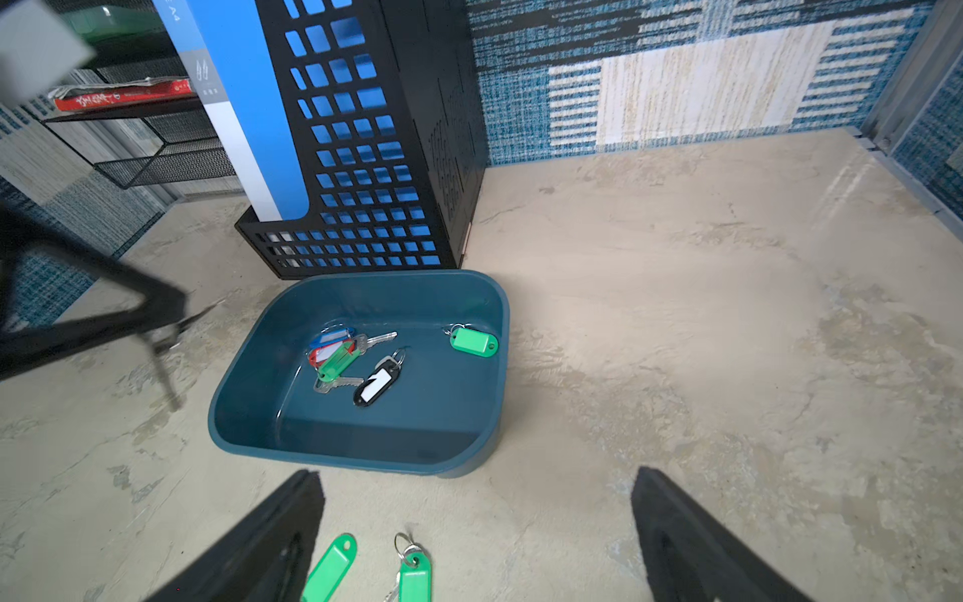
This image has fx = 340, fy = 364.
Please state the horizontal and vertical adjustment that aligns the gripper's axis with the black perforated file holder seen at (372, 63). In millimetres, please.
80 to the left and 121 up
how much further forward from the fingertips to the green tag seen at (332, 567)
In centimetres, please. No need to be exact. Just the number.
8
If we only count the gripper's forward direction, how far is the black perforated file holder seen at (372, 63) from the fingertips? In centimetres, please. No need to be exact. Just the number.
24
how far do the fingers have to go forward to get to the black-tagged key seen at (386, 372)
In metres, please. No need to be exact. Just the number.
0.21
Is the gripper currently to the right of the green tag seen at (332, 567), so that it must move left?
yes
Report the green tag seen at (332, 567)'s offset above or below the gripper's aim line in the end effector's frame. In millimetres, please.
191 down
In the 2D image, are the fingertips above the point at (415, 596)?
yes
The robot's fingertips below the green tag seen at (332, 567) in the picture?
no
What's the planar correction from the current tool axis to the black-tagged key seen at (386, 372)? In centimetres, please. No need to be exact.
9 to the left and 13 down
